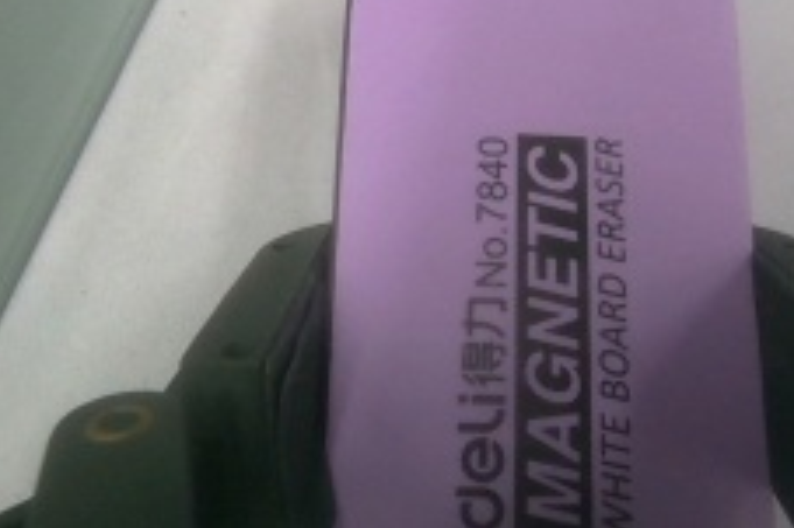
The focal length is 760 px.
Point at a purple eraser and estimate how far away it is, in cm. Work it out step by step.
Location: (540, 250)
Opposite edges: (337, 281), (750, 281)
Span in pixels = 750 - 337 = 413 px
Actual span ≈ 4.3 cm
Distance from the camera = focal length * actual span / span in pixels = 760 * 4.3 / 413 = 7.9 cm
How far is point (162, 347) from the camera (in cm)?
10.9
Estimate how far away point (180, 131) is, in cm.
11.7
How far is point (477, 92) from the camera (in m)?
0.081
